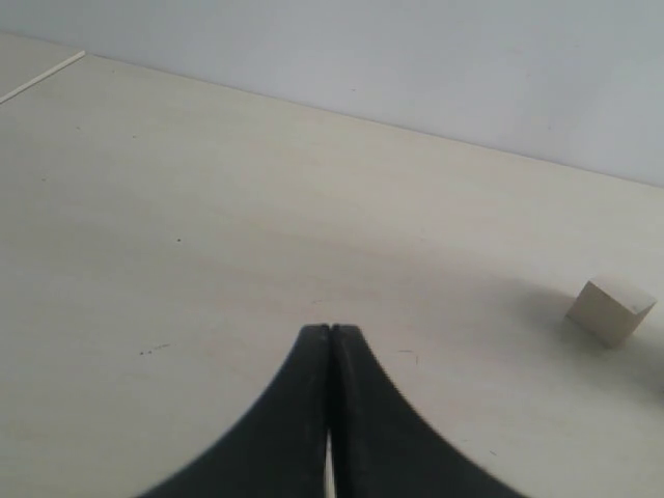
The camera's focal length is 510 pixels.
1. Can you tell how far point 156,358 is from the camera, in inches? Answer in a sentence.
Point 156,358 is at a depth of 13 inches.
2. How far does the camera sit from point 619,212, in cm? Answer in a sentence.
Measured from the camera, point 619,212 is 59 centimeters away.
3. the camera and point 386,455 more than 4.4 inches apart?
Nope.
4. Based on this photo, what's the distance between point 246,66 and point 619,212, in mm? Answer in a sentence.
Point 246,66 and point 619,212 sit about 483 millimeters from each other.
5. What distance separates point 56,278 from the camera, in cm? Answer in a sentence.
The estimated depth of point 56,278 from the camera is 36 centimeters.
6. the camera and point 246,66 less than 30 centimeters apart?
Nope.
